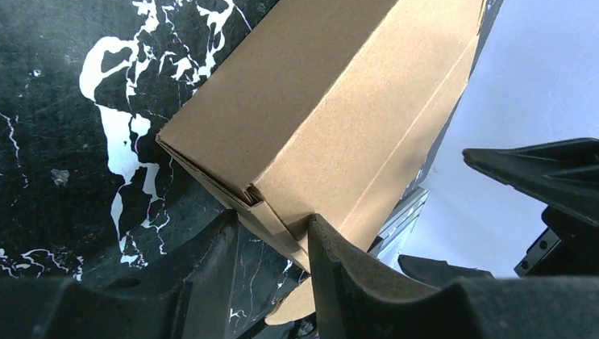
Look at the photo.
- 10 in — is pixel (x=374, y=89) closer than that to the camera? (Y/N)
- Y
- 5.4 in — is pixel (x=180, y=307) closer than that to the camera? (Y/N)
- Y
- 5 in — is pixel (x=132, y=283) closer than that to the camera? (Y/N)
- Y
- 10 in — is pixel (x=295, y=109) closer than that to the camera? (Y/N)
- Y
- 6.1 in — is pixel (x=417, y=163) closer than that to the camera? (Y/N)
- N
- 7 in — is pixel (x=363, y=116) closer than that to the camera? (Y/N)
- Y
